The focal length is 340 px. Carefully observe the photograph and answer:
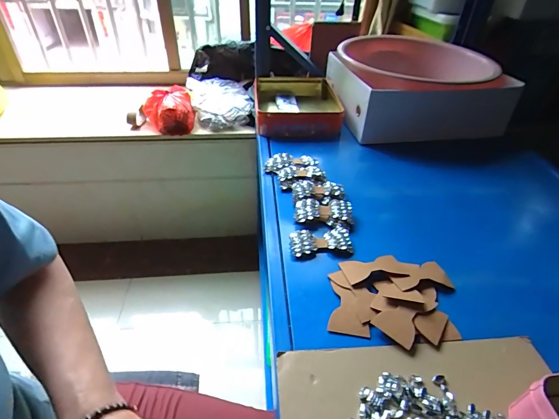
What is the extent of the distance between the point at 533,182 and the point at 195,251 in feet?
3.766

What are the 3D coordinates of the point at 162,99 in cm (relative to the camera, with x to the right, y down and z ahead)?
(-38.9, -36.5, 113.3)

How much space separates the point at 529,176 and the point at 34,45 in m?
2.016

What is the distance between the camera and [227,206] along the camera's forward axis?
1.432 metres

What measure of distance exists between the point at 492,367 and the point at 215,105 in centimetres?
112.2

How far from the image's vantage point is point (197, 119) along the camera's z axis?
3.935ft

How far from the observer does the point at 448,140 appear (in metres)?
0.818

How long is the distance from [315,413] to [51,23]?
1940mm

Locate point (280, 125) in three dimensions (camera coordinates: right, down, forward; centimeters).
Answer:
(0.3, -19.4, 78.5)

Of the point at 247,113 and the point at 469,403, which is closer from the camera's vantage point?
the point at 469,403

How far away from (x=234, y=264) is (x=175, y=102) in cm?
62.9

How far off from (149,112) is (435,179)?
0.924 metres

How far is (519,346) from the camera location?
15.29 inches

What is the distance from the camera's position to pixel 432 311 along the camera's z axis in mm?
411

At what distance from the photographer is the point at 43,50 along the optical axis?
1.612 m

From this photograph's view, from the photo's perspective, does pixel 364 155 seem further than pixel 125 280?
No

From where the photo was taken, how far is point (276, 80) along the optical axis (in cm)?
100.8

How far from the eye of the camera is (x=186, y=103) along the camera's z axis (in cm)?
114.4

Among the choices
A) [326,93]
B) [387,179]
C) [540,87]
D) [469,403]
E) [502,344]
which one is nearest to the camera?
[469,403]

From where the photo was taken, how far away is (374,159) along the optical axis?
730mm

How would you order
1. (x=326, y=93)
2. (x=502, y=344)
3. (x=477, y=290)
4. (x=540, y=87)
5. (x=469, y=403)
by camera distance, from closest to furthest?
(x=469, y=403), (x=502, y=344), (x=477, y=290), (x=326, y=93), (x=540, y=87)

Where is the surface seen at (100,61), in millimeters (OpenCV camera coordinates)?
(-891, -736, 1689)

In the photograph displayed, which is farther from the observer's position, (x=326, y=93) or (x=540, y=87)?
(x=540, y=87)
